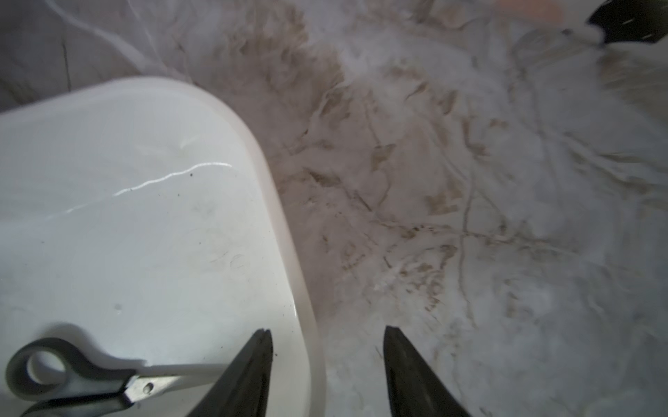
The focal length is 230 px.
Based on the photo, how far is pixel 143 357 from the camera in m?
0.149

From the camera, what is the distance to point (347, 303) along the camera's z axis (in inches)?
6.09

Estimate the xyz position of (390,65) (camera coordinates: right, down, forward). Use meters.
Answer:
(0.043, -0.094, 0.166)

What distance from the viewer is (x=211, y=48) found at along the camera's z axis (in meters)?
0.163

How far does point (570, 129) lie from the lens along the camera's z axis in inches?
6.59

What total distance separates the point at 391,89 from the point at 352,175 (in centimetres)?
6.4

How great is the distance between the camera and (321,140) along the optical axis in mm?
161

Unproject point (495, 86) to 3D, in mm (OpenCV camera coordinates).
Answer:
(119, -81, 168)

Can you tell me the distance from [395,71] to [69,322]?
264 millimetres

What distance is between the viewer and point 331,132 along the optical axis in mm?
162

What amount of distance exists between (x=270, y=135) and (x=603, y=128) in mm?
238

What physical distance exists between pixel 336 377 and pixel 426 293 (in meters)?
0.078

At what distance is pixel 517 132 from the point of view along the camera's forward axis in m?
0.166

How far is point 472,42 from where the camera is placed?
16.9 centimetres

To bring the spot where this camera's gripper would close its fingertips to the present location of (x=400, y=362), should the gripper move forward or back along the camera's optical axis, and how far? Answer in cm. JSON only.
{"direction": "back", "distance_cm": 1.8}

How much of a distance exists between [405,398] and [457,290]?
0.103 meters

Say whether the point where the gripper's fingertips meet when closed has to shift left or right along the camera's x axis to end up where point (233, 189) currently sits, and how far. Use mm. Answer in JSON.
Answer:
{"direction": "left", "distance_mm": 65}

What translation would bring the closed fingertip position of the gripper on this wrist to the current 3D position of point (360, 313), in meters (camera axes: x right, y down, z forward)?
(0.020, 0.015, 0.059)

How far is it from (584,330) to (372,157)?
180mm

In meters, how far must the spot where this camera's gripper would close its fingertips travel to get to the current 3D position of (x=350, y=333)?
0.065

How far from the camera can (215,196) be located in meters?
0.156

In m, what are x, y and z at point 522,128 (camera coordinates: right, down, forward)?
(0.138, -0.052, 0.166)
